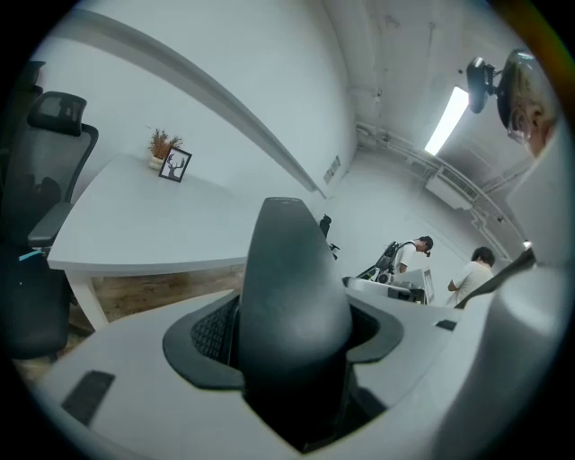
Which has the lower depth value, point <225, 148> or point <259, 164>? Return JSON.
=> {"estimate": "point <225, 148>"}
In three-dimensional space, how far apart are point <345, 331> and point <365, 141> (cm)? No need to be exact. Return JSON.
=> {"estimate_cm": 341}
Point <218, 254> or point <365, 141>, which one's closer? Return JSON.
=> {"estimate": "point <218, 254>"}
